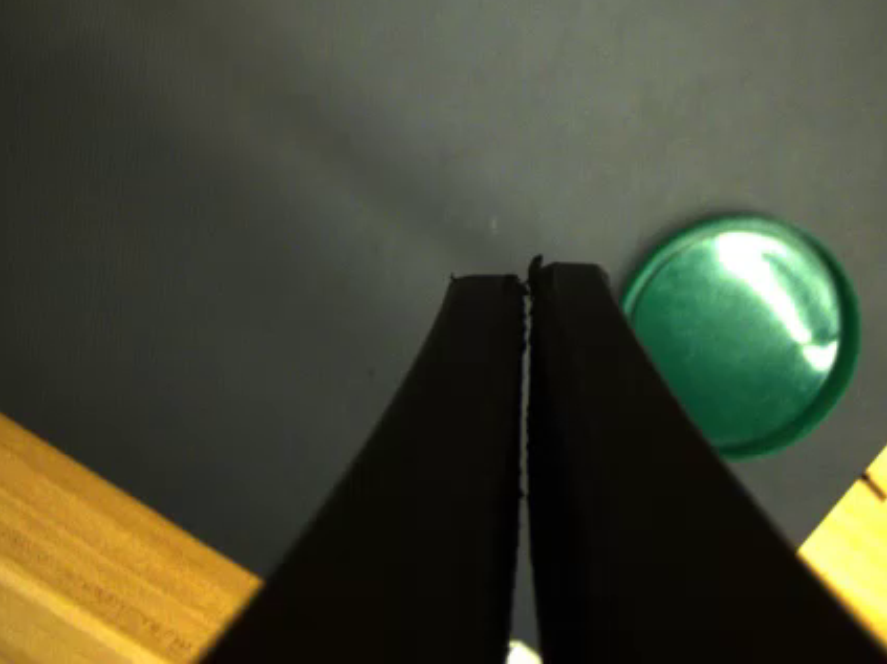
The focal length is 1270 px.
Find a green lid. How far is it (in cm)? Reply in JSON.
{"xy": [743, 308], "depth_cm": 33.1}
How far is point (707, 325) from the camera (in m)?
0.331
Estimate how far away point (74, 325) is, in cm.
31.7
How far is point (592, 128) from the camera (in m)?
0.322
